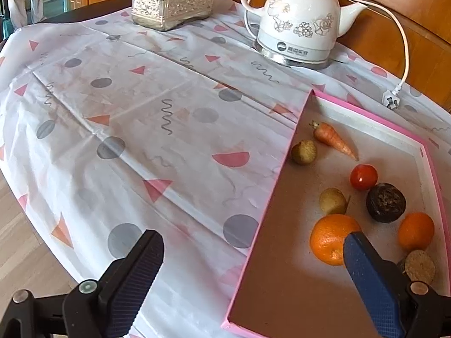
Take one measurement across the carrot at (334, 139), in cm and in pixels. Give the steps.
Actual span: about 6.5 cm
Opposite edges: (310, 123), (356, 154)
Apparent span = sqrt((356 - 310)^2 + (154 - 123)^2) = 55 px
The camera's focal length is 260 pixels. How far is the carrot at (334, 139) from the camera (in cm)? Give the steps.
Distance = focal length * actual span / apparent span = 260 * 6.5 / 55 = 30.7 cm
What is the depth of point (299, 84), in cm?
39.1
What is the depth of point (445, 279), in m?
0.174
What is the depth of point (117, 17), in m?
0.501
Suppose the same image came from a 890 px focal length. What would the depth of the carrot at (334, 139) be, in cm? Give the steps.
Distance = focal length * actual span / apparent span = 890 * 6.5 / 55 = 105.2 cm
